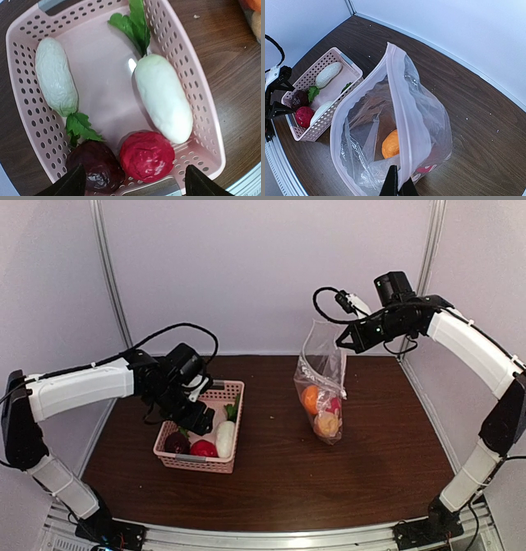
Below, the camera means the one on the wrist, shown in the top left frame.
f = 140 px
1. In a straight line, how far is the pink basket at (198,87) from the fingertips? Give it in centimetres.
Around 10.6 cm
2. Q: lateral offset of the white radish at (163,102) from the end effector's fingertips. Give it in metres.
0.032 m to the right
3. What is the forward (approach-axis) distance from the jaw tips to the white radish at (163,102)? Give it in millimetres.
Around 79 mm
